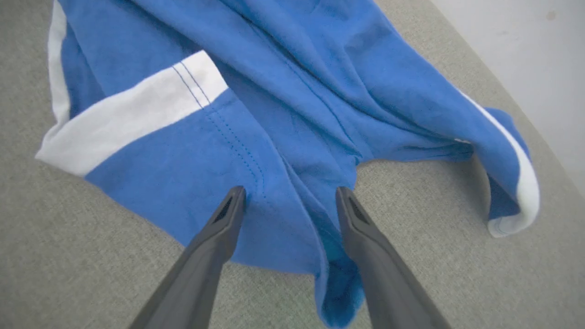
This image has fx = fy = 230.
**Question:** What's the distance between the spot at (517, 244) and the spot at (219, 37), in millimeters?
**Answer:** 247 millimetres

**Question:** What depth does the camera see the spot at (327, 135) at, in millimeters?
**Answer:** 153 millimetres

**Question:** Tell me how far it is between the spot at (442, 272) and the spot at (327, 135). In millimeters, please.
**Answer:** 114 millimetres

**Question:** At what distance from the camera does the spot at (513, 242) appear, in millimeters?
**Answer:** 155 millimetres

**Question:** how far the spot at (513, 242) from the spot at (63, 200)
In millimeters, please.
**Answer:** 293 millimetres

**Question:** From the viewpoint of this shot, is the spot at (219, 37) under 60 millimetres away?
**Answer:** No

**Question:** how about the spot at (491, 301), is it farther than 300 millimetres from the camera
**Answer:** No

